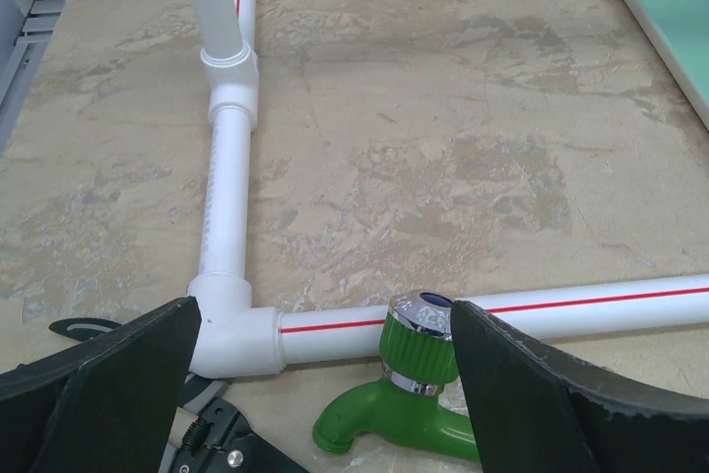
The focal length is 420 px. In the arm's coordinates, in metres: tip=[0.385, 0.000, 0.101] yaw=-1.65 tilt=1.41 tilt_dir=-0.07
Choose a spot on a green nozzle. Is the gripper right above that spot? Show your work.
Green nozzle: at (389, 408)
Spot straight below the gripper: (335, 376)
Offset right in the image: about 0.025 m
Offset up in the image: about -0.022 m
Image right, in the arm's axes = (cos(yaw), sin(yaw)) = (cos(-1.65), sin(-1.65)) = (-0.079, -0.997)
Image up, in the arm's axes = (-sin(yaw), cos(yaw)) = (0.997, -0.079)
Move = offset right * image right + offset up * image up = 0.025 * (-0.079, -0.997) + (-0.022) * (0.997, -0.079) = (-0.024, -0.023) m
New position = tip + move = (0.385, 0.000) + (-0.024, -0.023) = (0.361, -0.023) m
Distance to move = sqrt((-0.024)^2 + (-0.023)^2) = 0.033 m
Lined up (within 0.02 m)? 0.033 >= 0.02, so no
